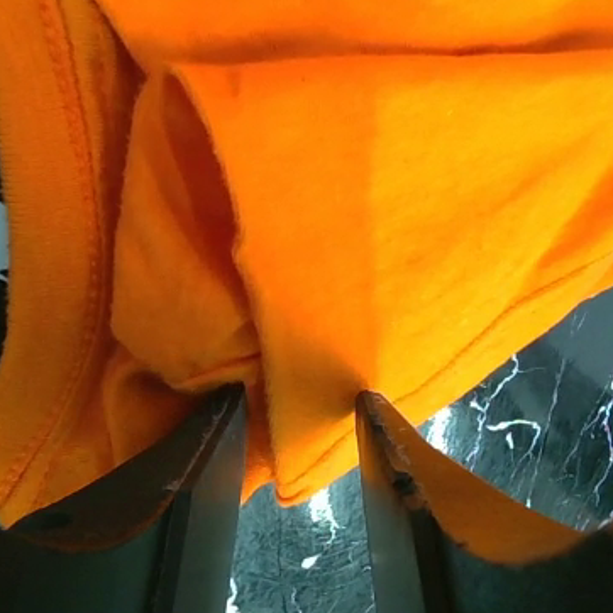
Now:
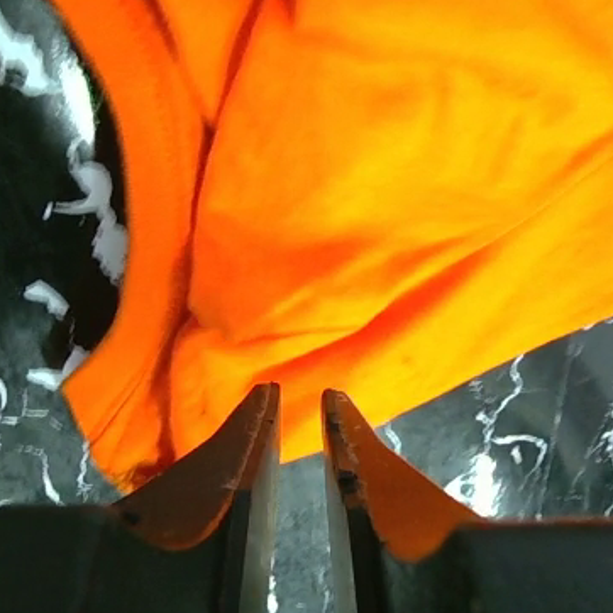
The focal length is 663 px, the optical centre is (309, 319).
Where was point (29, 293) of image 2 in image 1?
out of view
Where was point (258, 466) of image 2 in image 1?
on the gripper
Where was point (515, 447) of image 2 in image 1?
[509, 433]
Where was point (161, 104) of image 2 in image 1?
[39, 11]
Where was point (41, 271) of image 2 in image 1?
out of view
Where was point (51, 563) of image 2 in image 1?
on the gripper
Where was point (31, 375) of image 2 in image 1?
out of view
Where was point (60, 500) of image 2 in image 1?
out of view
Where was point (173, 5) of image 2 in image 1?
out of view
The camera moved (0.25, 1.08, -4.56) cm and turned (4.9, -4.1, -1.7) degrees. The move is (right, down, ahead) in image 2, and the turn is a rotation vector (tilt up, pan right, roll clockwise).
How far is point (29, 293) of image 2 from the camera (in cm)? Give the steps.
In image 1: out of view, so can't triangulate
Depth ≈ 15.7 cm
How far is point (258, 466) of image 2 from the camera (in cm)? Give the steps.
In image 1: it moves with the camera, so can't triangulate
Depth ≈ 10.0 cm
